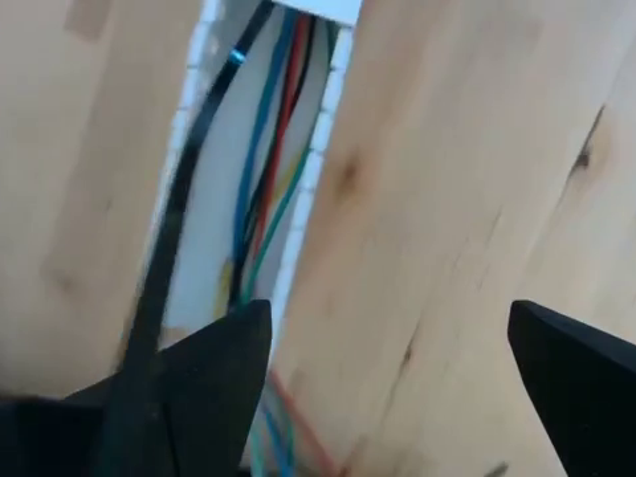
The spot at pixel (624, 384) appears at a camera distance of 6.1 centimetres.
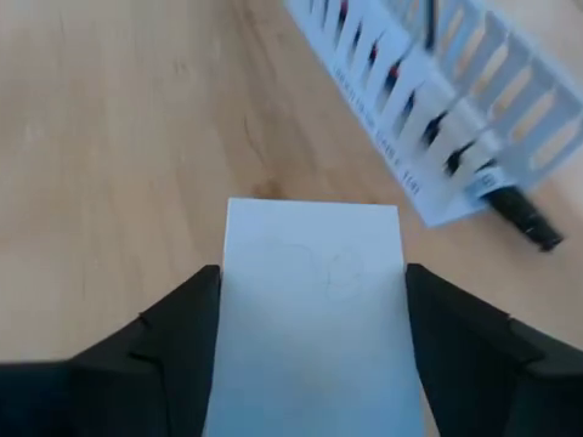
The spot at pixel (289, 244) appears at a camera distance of 8.7 centimetres.
